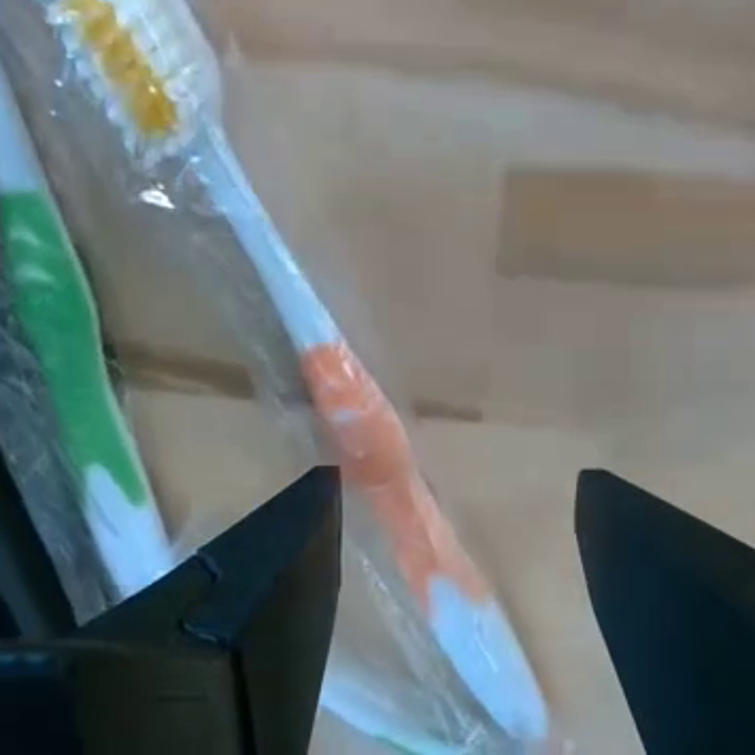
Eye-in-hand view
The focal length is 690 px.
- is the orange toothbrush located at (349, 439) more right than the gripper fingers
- no
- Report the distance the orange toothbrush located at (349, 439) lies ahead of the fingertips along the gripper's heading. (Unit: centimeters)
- Close to 0.6 cm.
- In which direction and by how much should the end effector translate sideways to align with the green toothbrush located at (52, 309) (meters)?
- 0.061 m left, roughly.
